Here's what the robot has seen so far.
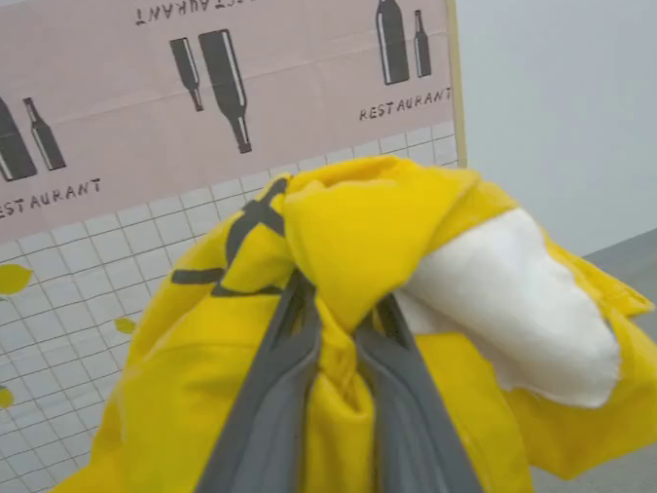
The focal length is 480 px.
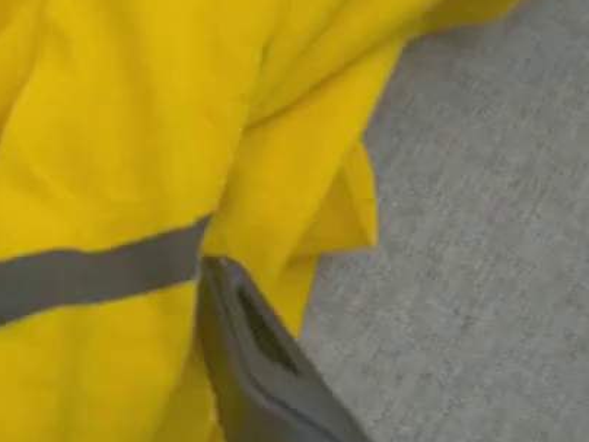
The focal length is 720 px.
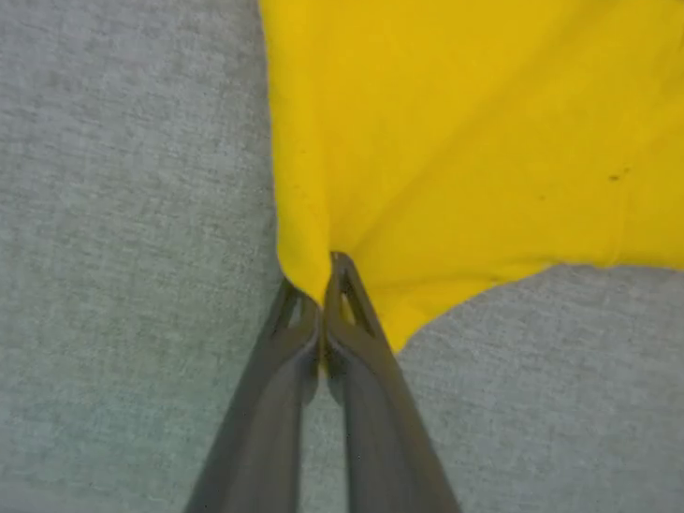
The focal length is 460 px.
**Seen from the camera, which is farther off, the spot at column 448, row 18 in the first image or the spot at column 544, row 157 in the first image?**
the spot at column 544, row 157 in the first image

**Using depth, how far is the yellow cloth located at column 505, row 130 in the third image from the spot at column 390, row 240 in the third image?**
39 mm

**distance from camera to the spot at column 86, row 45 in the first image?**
622 mm

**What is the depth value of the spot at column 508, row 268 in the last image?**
115 mm

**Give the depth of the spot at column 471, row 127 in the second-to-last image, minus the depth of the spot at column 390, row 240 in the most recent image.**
43 mm

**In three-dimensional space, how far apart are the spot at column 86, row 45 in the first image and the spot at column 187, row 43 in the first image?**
133 mm

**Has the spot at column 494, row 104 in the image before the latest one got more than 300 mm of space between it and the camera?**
no

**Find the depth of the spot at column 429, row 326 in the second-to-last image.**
132 mm

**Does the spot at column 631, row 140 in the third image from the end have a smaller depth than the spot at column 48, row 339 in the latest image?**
no

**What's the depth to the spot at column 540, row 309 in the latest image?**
117 mm

